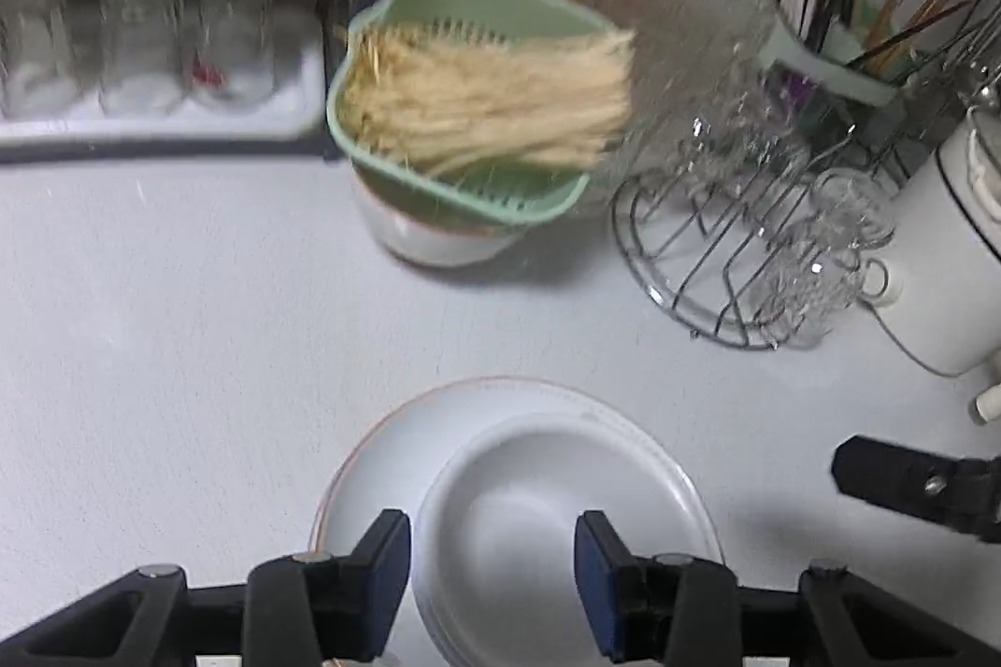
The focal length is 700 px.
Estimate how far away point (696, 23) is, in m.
0.456
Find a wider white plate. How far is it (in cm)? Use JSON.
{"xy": [393, 467], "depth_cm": 30.5}
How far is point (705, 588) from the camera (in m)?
0.096
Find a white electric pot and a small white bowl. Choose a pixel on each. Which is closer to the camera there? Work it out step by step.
White electric pot: at (990, 243), depth ≈ 43.1 cm
Small white bowl: at (408, 222), depth ≈ 34.4 cm
Comparison: 34.4 < 43.1
Closer: small white bowl
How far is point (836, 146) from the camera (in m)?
0.592
